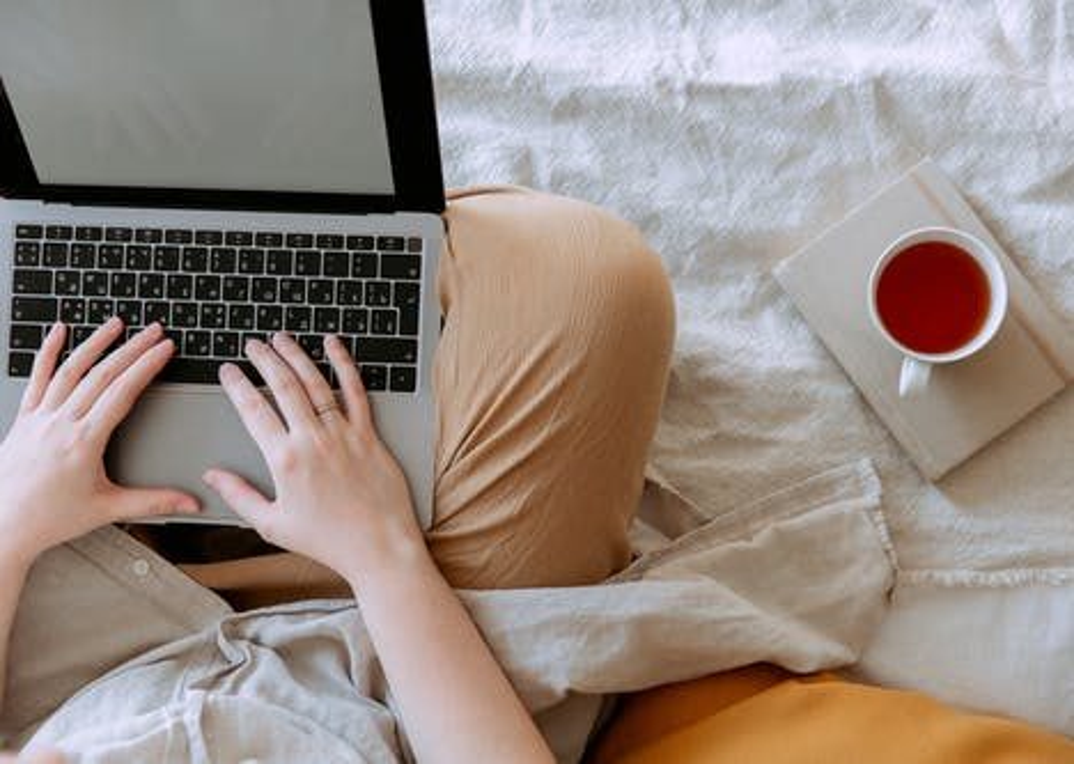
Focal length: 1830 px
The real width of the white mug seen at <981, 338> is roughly 0.10 m.
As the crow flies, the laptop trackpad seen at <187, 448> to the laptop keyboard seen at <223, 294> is 0.10 m.
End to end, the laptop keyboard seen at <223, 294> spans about 0.26 m.
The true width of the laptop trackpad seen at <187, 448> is 0.10 m.
